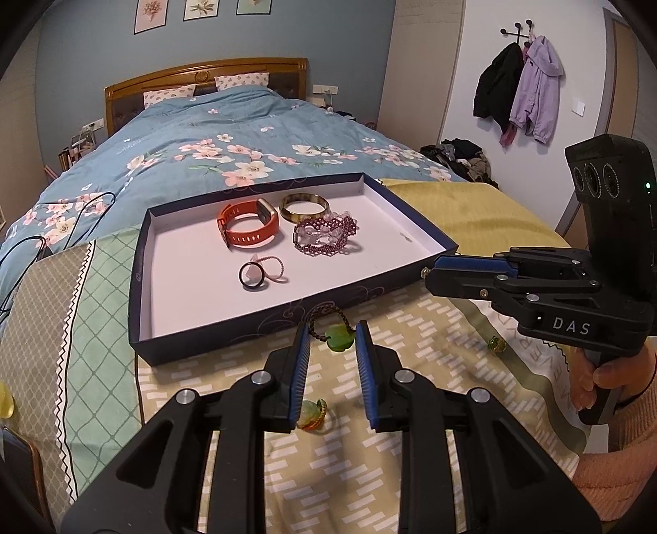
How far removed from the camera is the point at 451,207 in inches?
14.76

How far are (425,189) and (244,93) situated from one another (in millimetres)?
1719

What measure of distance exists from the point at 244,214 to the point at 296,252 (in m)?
0.094

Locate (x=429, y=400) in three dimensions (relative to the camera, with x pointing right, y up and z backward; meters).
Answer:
(0.030, -0.042, -0.065)

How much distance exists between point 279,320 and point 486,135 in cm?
191.0

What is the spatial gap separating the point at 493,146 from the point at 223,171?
67.93 inches

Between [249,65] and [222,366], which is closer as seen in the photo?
[222,366]

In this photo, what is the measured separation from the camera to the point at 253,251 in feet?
0.794

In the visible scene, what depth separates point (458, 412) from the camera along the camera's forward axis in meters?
0.064

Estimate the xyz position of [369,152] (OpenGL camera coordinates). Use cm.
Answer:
(14.0, 40.8, -85.4)

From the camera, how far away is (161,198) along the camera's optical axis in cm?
40.4

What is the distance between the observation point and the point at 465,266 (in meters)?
0.150

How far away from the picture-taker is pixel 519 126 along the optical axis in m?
1.026

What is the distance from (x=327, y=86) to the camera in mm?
1981

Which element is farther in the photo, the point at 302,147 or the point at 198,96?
the point at 198,96

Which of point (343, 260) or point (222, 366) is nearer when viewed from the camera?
point (222, 366)

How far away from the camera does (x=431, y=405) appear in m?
0.063

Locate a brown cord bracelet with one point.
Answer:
(324,318)
